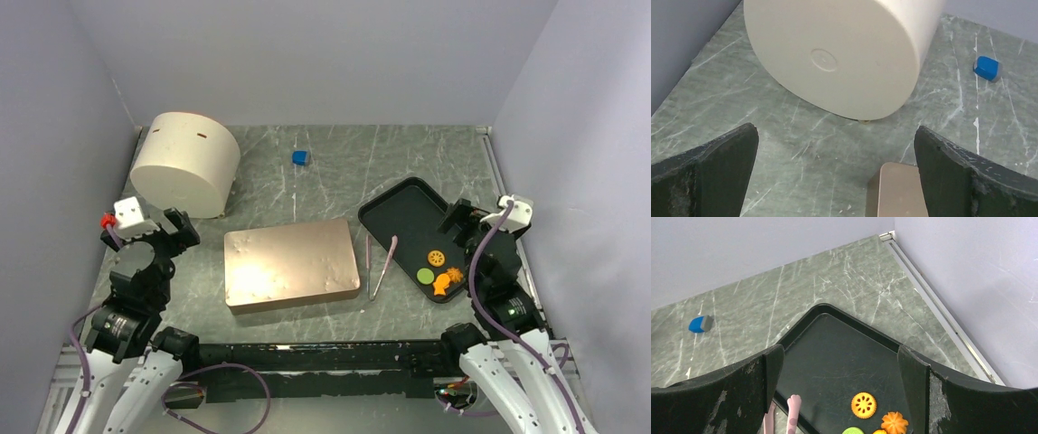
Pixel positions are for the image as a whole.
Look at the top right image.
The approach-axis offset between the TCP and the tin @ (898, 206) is 3 centimeters.
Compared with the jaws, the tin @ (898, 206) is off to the right.
